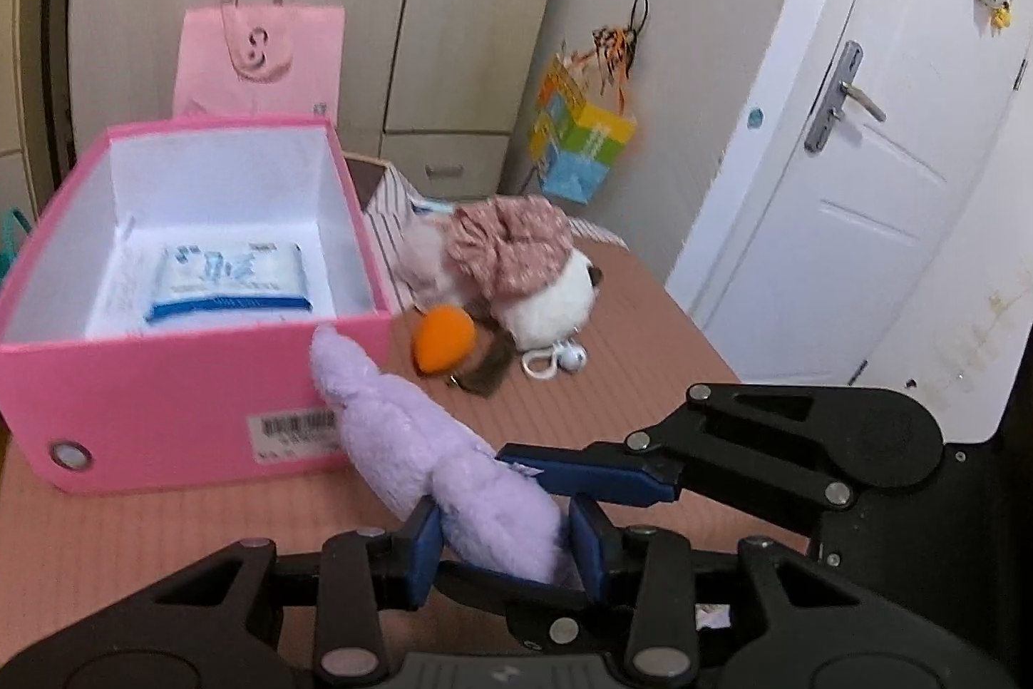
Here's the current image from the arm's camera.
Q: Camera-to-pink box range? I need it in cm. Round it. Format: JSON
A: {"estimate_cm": 19}
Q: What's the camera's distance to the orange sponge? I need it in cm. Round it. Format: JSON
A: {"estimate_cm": 36}
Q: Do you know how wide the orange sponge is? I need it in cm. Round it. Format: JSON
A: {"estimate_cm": 5}
